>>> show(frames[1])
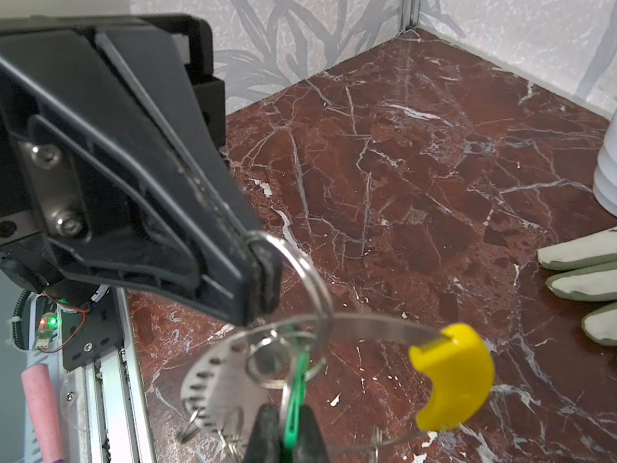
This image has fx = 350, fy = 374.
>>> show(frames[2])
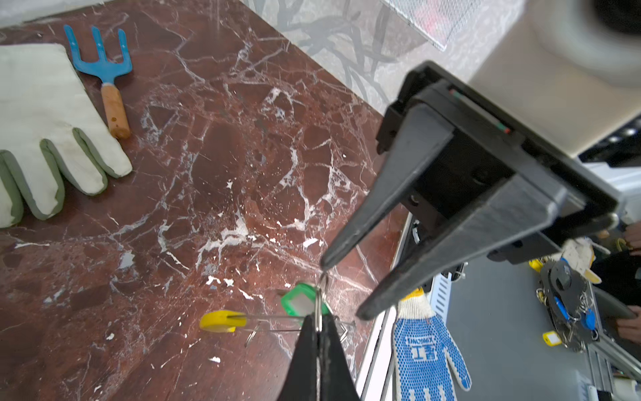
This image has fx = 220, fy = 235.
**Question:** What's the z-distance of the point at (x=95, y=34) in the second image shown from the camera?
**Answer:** 367 mm from the camera.

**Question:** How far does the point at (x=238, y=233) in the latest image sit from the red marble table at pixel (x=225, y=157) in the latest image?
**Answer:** Estimated: 130 mm.

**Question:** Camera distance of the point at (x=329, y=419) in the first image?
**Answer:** About 347 mm.

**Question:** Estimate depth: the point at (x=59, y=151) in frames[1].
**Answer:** About 87 mm.

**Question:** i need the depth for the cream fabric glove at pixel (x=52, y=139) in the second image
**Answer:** Roughly 285 mm.

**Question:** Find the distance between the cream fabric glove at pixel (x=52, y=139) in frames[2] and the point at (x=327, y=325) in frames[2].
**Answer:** The distance is about 413 mm.

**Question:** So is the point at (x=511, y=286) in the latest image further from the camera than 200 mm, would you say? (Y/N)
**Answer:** Y

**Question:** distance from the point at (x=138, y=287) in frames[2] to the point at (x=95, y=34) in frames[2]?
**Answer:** About 394 mm.

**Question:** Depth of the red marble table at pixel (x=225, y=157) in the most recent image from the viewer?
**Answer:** The camera is 383 mm from the red marble table at pixel (x=225, y=157) in the most recent image.

